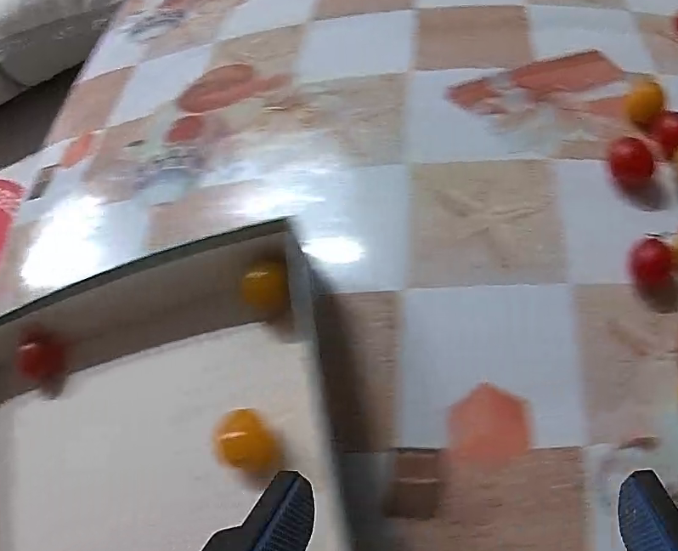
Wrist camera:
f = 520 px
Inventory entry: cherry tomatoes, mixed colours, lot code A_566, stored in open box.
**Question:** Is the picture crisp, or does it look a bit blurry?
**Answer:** It looks a bit blurry, with soft edges on most things.

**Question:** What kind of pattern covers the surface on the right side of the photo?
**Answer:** It has a checkered pattern of pale and tan squares, some with printed pictures.

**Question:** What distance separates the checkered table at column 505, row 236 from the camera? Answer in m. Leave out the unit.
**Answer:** 0.205

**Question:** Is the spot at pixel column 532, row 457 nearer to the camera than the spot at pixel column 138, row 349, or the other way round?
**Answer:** spot at pixel column 532, row 457

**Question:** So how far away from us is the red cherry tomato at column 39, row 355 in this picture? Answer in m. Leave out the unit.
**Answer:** 0.220

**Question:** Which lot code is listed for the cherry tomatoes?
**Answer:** The lot code listed is A_566.

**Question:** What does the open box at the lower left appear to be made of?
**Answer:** It seems to be made of cardboard or a similar stiff board.

